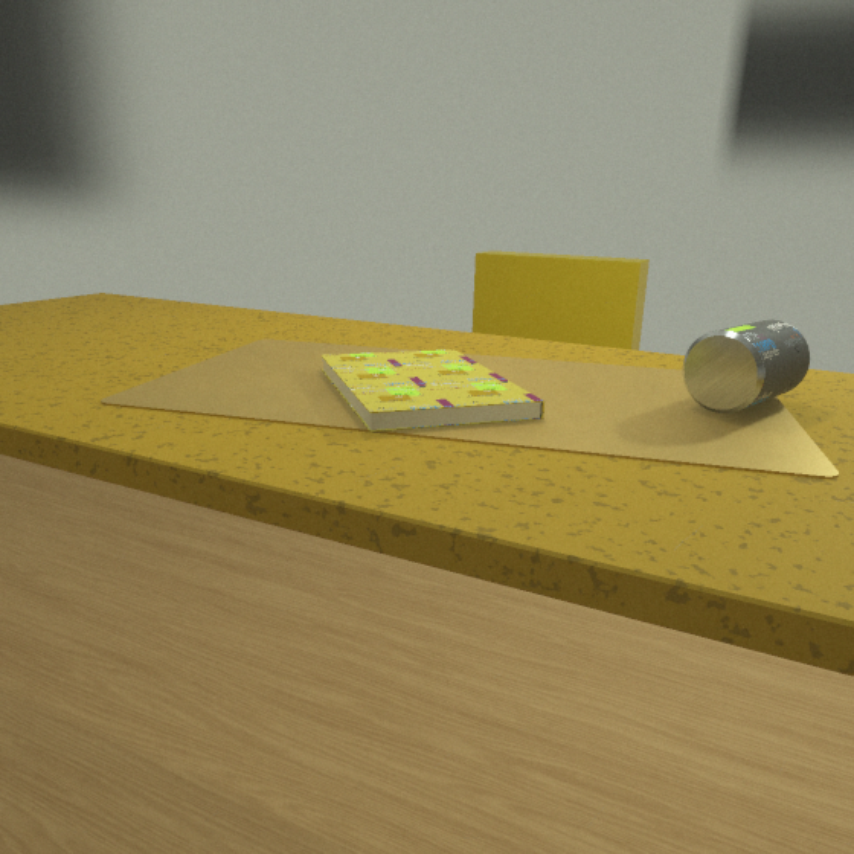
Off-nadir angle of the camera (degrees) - 73 degrees
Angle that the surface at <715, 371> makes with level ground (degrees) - 90 degrees
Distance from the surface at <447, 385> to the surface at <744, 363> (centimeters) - 26 centimeters
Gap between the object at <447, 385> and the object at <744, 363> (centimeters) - 15 centimeters
